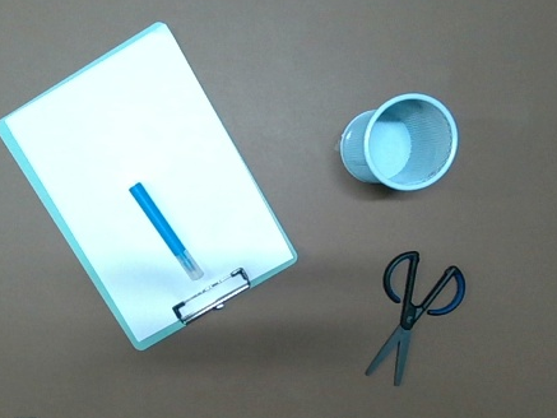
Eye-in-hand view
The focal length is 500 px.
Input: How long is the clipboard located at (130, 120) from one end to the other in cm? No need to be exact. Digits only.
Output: 31
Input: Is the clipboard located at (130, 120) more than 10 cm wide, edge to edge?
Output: Yes
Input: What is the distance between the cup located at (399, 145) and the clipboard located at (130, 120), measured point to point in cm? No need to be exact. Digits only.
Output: 30
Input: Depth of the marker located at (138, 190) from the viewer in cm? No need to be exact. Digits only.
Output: 55
